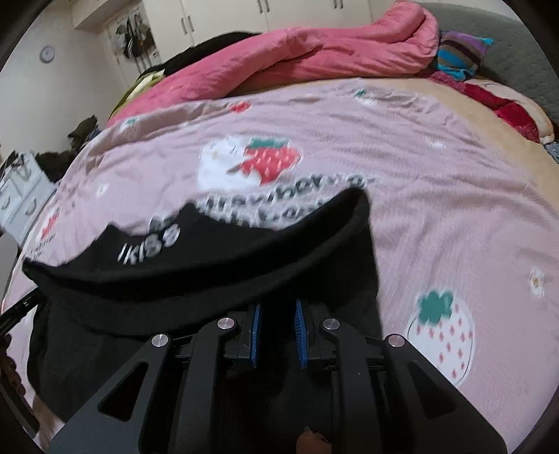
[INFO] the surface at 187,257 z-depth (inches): 6.8
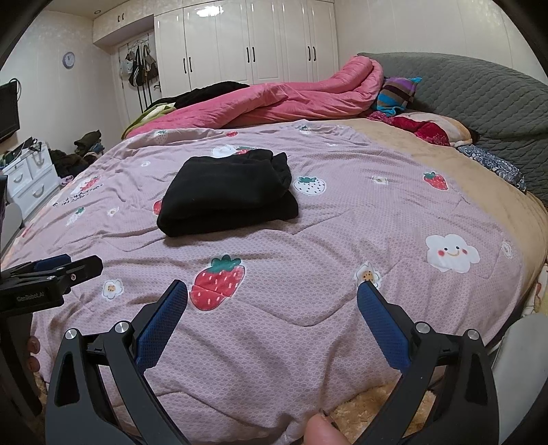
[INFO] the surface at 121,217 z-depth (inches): 14.1
